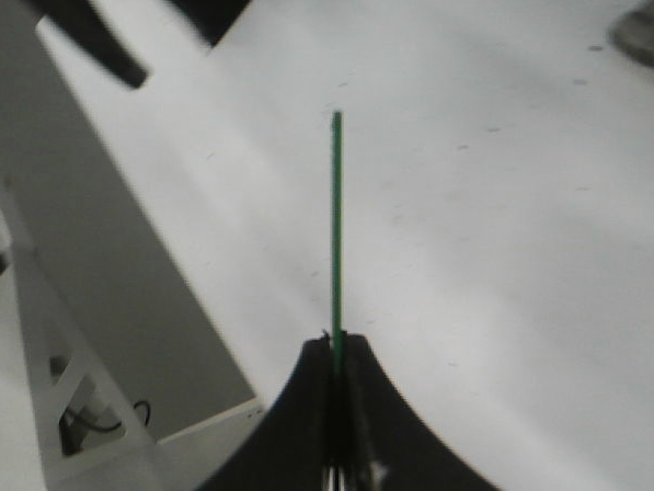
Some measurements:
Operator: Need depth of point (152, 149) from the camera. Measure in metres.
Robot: 0.368 metres
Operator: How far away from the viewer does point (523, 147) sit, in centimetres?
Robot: 22.9 centimetres
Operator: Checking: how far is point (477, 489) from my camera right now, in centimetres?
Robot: 6.4 centimetres
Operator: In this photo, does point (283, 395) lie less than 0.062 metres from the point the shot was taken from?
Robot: no
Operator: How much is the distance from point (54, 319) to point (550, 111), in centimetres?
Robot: 43.6 centimetres
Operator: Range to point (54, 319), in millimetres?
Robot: 480 millimetres
